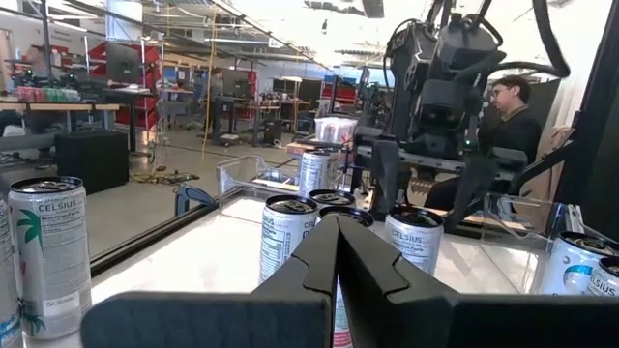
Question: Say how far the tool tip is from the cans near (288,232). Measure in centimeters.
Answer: 20.4 cm

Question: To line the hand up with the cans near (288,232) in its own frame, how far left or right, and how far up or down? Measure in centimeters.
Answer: 3.3 cm to the left, then 10.1 cm down

